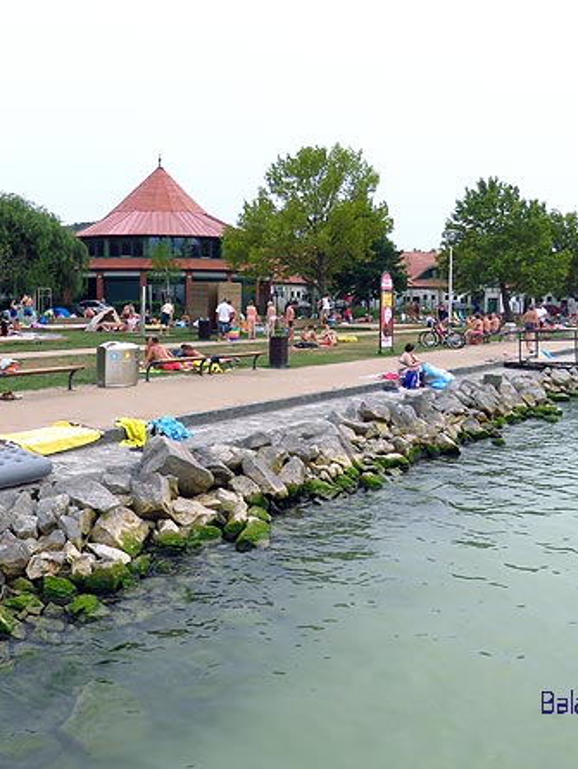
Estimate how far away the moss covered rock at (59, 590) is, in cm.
757.8
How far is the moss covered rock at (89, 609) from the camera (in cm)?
732.4
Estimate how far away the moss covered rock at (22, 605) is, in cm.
725.0
